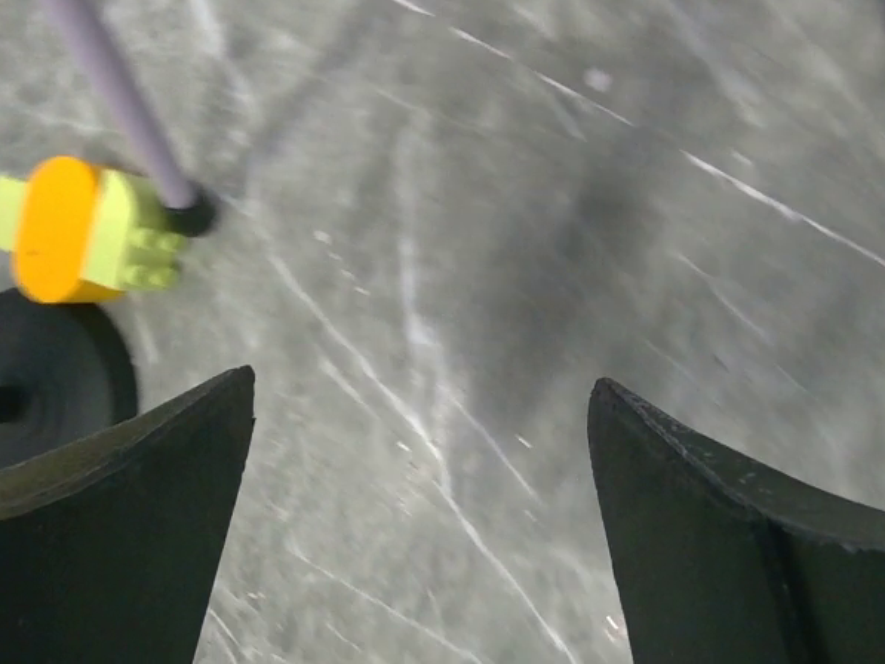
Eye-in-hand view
how much to nudge the hand left or right for the orange-and-yellow-green block
Report lengths in centimeters. Use signs: + is right.

-15.0

distance camera the orange-and-yellow-green block
Report lengths in centimeters.

26.8

